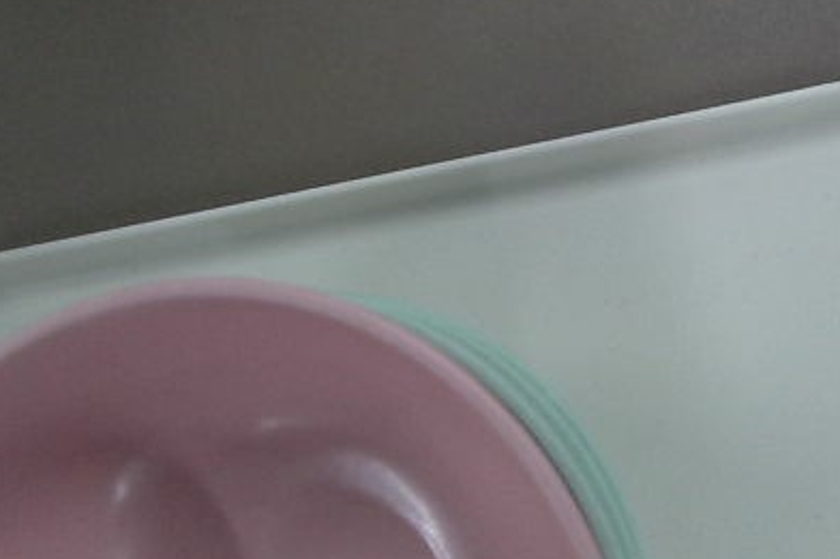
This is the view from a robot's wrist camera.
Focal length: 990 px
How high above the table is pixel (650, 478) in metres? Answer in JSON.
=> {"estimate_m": 0.000}
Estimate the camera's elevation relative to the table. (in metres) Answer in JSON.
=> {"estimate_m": 0.262}
